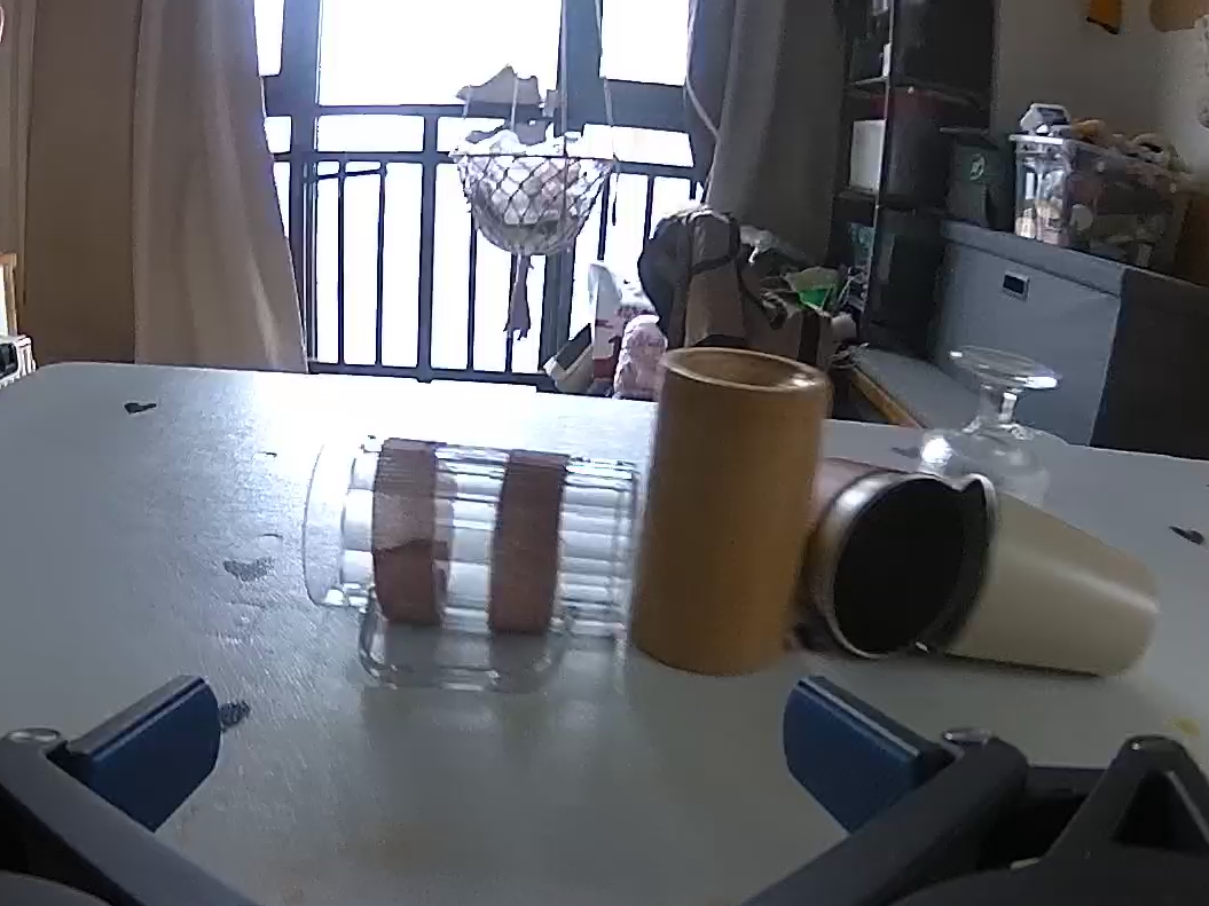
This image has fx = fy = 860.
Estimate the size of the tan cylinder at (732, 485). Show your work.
Real size ≈ 13.4 cm
Endpoints: (707, 672), (750, 352)
Apparent size = √((750 - 707)² + (672 - 352)²) = 323 px
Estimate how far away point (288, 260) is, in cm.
261.2
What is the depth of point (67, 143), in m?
2.39
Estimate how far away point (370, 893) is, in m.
0.23
